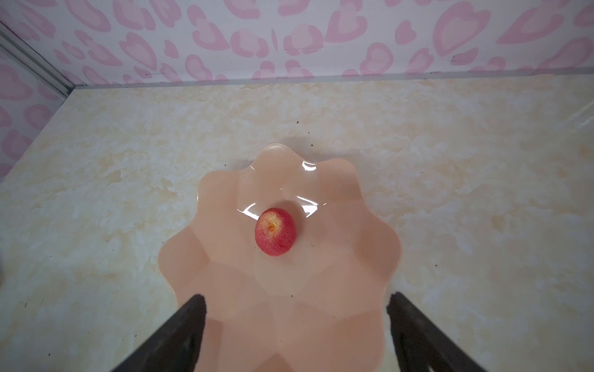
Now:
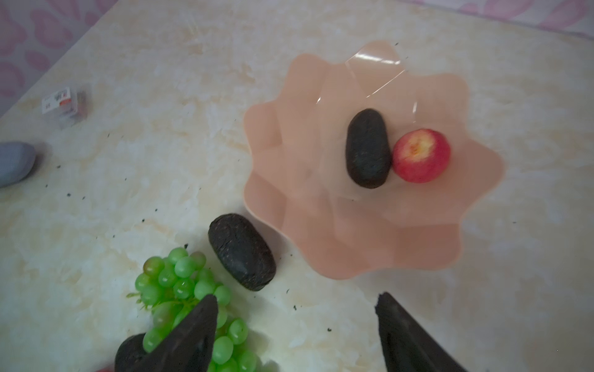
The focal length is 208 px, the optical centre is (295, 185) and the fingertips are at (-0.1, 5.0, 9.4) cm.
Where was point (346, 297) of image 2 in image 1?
out of view
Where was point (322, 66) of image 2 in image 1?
[231, 176]
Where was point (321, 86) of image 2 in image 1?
[235, 192]
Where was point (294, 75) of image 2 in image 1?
[205, 196]
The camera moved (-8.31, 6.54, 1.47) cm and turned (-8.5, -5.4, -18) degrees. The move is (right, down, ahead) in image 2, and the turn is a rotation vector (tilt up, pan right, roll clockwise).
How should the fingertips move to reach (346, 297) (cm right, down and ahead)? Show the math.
Same point in image 1: out of view, so can't triangulate
Estimated depth ~ 22.4 cm
Right of the camera ~ 5.6 cm
Down from the camera ~ 11.2 cm
From the fingertips = (right, down, depth) - fingertips = (5.6, 11.2, 22.4) - (-0.1, 5.0, 9.4) = (5.7, 6.2, 13.0) cm
Between the fingers? no
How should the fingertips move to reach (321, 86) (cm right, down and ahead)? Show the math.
Same point in image 1: (235, 192)
Lens distortion: small
Without the rotation = (235, 192) rotated by (8.5, 5.4, 18) degrees = (260, 146)
Parallax in x = 260 - 321 = -61 px
Pixels from centre = 260 - 295 = -35 px
Depth = (focal length * move right - pixels from centre * move ahead) / parallax = (208 * (-8.31) - (-35) * 1.47) / (-61) = (-1728.48 - (-51.45)) / (-61) = -1677.03 / (-61) = 27.5 cm
Right of the camera ~ 3.5 cm
Down from the camera ~ -12.3 cm
From the fingertips = (right, down, depth) - fingertips = (3.5, -12.3, 27.5) - (-0.1, 5.0, 9.4) = (3.6, -17.3, 18.1) cm
Between the fingers? no
